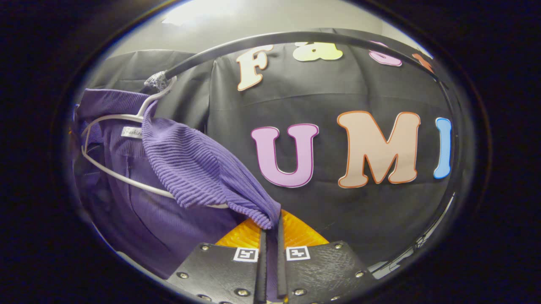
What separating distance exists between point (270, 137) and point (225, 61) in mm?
816

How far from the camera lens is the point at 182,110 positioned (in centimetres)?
59.8

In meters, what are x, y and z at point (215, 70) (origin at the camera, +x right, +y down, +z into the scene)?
(-0.426, -0.726, 0.750)

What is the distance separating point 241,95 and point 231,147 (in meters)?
0.33

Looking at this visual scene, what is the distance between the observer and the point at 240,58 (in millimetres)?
654

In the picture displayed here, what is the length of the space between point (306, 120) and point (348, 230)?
54.5 cm

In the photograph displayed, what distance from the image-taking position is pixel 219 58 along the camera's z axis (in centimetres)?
75.9

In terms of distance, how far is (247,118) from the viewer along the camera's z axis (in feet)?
2.09

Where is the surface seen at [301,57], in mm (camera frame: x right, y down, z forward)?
(144, -537, 473)

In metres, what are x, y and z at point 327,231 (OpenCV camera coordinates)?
(0.236, 0.367, 0.456)

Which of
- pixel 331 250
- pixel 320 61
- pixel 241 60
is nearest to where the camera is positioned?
pixel 331 250

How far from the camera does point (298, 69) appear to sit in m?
0.48

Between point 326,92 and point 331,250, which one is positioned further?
point 326,92

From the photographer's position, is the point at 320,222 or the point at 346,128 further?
the point at 320,222

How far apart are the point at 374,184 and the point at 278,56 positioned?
2.662 feet

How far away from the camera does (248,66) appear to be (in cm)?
62.4

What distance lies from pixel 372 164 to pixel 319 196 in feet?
0.79

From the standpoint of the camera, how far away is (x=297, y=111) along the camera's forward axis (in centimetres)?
50.2

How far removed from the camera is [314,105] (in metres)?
0.46

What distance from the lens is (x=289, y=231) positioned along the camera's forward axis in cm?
9.0

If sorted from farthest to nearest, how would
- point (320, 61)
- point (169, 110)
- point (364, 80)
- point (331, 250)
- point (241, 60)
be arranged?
1. point (241, 60)
2. point (169, 110)
3. point (320, 61)
4. point (364, 80)
5. point (331, 250)

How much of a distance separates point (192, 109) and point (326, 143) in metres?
0.74

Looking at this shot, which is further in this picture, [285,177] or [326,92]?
[285,177]
